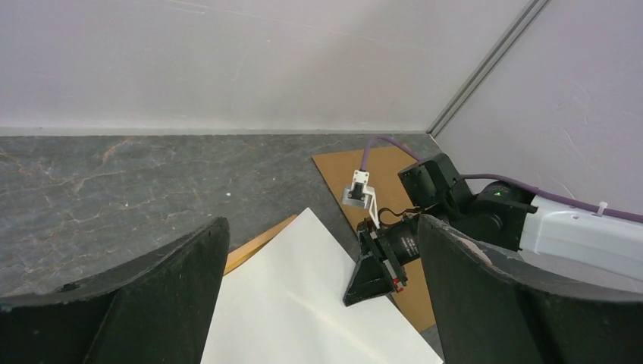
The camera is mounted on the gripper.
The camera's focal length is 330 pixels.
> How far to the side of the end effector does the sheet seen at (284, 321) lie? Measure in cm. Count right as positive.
-5.9
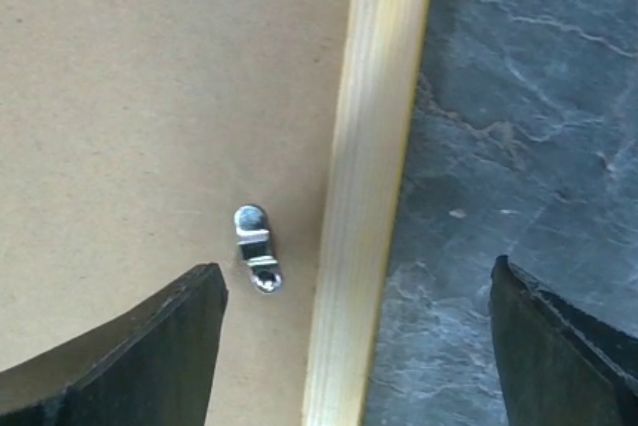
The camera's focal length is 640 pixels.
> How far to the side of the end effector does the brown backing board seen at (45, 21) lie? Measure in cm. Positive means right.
-7.5
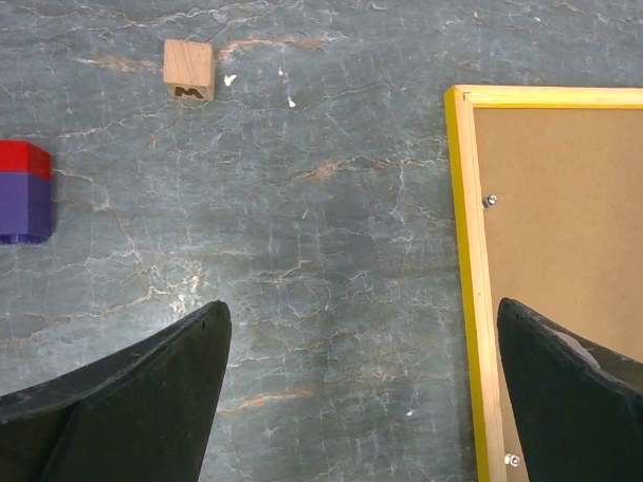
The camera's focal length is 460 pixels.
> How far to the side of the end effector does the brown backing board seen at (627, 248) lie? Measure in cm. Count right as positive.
+23.7
